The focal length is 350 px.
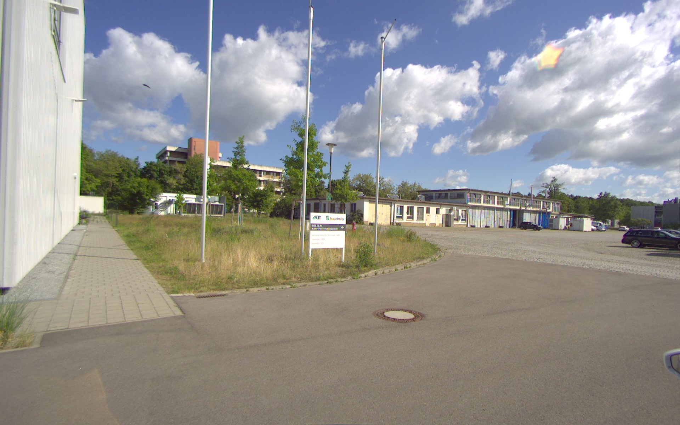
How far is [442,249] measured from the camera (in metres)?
16.9

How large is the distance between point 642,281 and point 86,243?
17.3m

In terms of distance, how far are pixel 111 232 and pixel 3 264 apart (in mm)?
13937

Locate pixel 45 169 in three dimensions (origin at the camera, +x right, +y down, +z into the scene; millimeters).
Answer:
(-7655, -1125, 8984)

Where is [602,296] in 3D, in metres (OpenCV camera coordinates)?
(5.04, 1.53, 6.77)

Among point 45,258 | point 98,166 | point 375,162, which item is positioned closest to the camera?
point 45,258

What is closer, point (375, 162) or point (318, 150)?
point (375, 162)

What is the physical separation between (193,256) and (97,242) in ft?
19.4

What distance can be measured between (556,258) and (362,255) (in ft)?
29.7

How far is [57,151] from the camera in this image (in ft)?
38.8

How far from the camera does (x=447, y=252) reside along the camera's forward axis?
50.2 ft

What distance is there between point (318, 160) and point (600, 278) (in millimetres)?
12029

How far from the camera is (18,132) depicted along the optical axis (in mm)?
5789

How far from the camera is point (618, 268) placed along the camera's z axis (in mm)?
11519

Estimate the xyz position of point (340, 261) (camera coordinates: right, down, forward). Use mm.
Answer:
(-70, 1308, 10109)

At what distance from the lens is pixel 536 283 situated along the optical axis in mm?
8187

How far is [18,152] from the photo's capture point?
584 centimetres

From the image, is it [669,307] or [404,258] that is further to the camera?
[404,258]

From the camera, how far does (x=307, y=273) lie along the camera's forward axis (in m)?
8.34

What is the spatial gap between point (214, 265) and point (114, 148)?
84.4 metres

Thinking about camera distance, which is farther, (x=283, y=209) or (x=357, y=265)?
(x=283, y=209)

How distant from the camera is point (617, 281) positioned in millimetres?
8799

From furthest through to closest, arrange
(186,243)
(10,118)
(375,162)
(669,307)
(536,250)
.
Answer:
(536,250)
(375,162)
(186,243)
(669,307)
(10,118)
